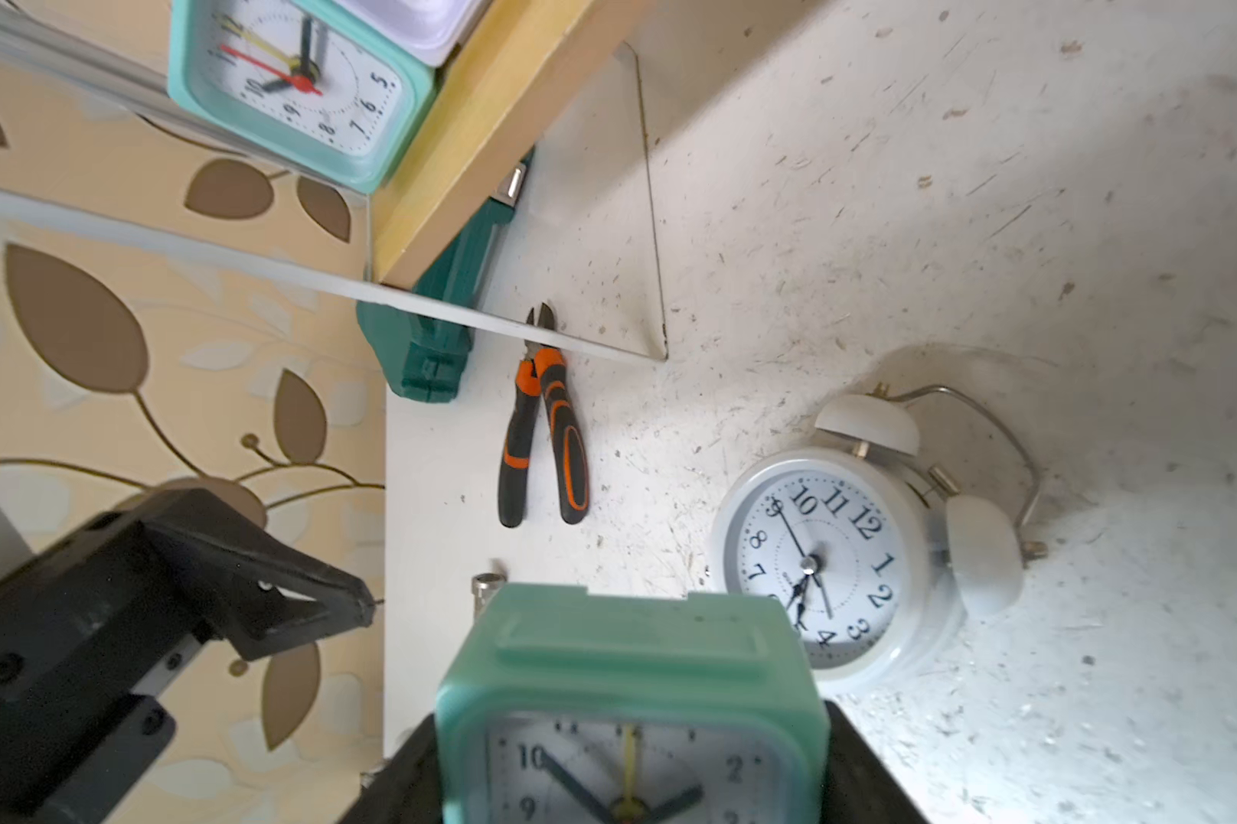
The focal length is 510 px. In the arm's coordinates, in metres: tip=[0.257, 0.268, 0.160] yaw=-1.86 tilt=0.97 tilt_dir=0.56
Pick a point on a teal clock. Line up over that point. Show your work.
Teal clock: pixel (279, 68)
Spot straight below the gripper: (623, 742)
Offset right in the picture ≈ -0.094 m
Offset up in the picture ≈ 0.159 m
Picture right, in the arm's axes = (cos(yaw), sin(yaw)) = (cos(-1.86), sin(-1.86)) = (-0.285, -0.958)
Picture up, in the arm's axes = (-sin(yaw), cos(yaw)) = (0.958, -0.285)
Move = offset right * picture right + offset up * picture up = -0.094 * (-0.285, -0.958) + 0.159 * (0.958, -0.285) = (0.179, 0.045) m
New position = tip + move = (0.257, 0.268) + (0.179, 0.045) = (0.436, 0.313) m
Length of the move = sqrt(0.179^2 + 0.045^2) = 0.185 m
Already lined up (within 0.02 m)? 0.185 >= 0.02, so no
